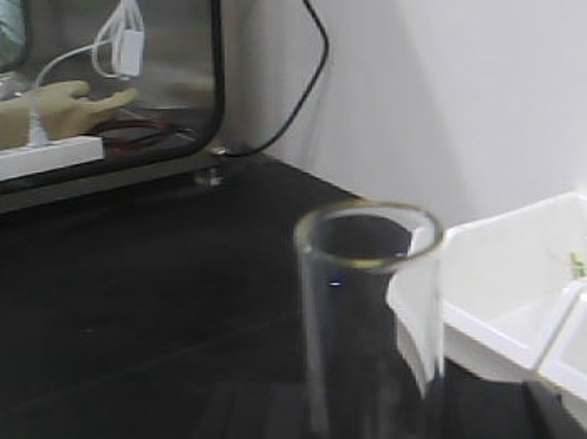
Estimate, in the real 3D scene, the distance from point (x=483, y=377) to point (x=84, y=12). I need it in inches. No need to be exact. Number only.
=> 27
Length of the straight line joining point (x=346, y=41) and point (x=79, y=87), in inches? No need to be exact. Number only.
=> 14
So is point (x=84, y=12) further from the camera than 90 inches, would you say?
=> nope
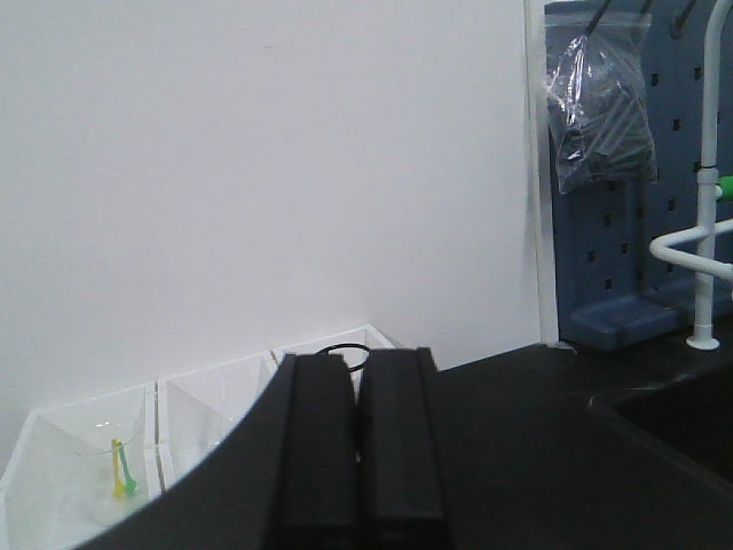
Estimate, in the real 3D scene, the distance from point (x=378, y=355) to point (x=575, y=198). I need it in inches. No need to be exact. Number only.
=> 35
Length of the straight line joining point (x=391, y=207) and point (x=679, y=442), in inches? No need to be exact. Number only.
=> 21
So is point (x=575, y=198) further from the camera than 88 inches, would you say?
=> nope
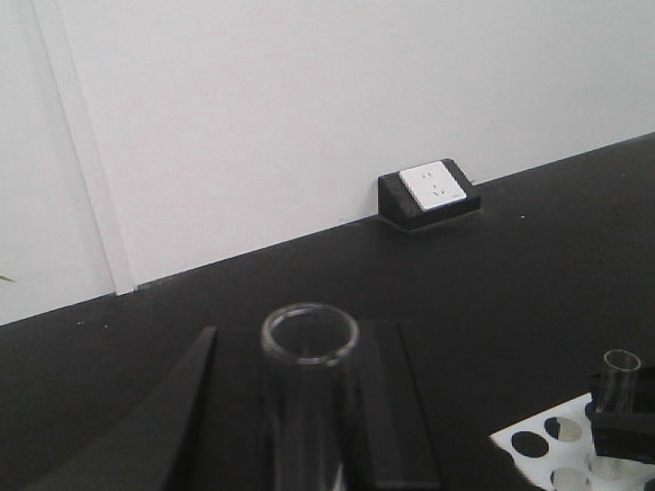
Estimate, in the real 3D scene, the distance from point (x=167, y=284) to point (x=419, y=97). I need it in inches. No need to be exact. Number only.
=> 19
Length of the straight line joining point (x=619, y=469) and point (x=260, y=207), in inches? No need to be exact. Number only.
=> 24
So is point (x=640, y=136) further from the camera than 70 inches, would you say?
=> nope
